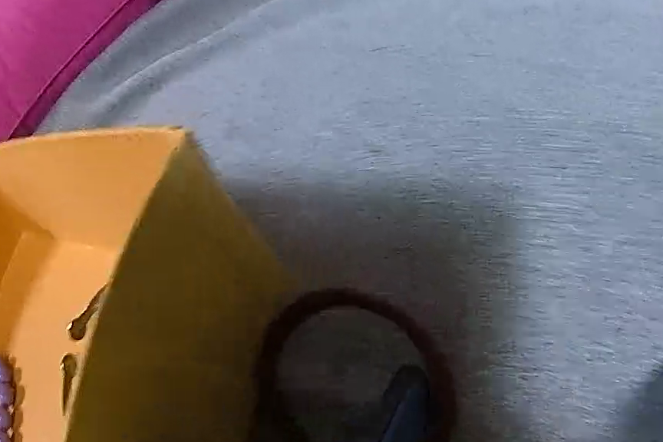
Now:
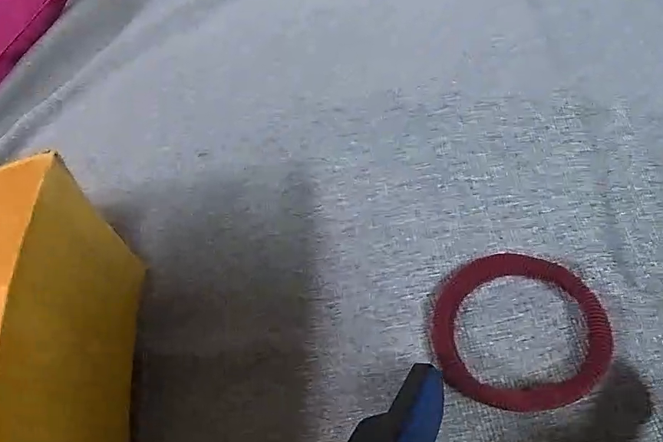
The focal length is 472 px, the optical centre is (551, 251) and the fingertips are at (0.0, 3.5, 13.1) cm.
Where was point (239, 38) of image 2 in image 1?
[424, 19]
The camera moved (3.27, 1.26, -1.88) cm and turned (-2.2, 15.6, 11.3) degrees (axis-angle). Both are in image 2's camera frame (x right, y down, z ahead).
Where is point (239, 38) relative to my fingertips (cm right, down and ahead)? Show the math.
Match in image 1: (424, 19)
Lens distortion: too large to triangulate
Estimated depth ≈ 21.0 cm
Right of the camera ≈ -18.3 cm
Down from the camera ≈ -12.4 cm
Offset = (right, down, depth) − fingertips = (-18.3, -12.4, 21.0) − (0.0, 3.5, 13.1) = (-18.3, -15.9, 7.9) cm
Is that point where the fingertips would close? no
